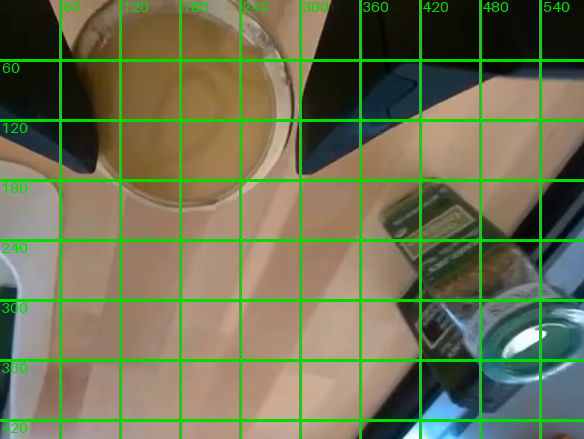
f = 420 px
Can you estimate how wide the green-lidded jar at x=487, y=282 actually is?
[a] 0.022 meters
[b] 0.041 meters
[b]
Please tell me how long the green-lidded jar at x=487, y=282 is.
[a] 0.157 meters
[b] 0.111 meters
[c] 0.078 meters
[b]
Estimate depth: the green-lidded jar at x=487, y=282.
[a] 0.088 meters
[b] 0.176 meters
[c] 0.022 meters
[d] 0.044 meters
[b]
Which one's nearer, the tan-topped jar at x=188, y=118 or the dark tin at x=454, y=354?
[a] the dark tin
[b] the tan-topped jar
[b]
